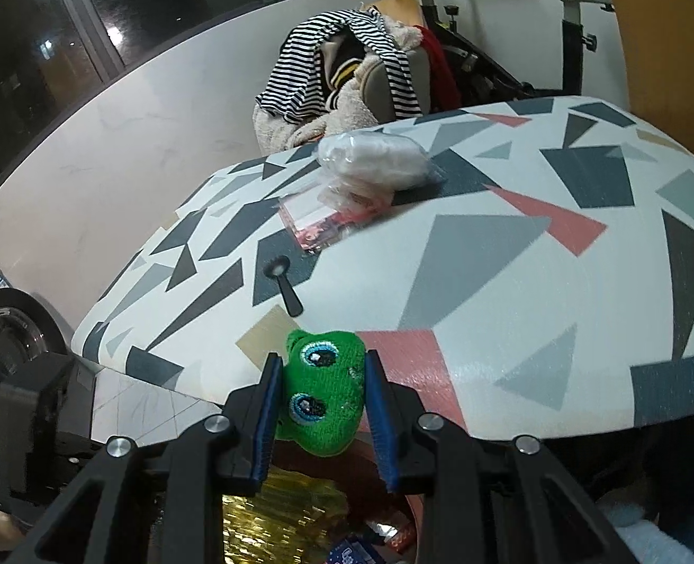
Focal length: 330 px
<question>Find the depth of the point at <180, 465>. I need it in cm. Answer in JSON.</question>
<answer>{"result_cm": 5.8}</answer>
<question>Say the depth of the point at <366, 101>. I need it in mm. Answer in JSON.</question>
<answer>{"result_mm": 705}</answer>
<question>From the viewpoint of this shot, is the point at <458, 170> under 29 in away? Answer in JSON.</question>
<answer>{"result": true}</answer>
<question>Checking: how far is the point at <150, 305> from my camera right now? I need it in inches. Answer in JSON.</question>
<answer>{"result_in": 14.8}</answer>
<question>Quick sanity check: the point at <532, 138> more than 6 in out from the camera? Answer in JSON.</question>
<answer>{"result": true}</answer>
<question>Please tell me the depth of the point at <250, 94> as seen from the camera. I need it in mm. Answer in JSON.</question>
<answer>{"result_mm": 1088}</answer>
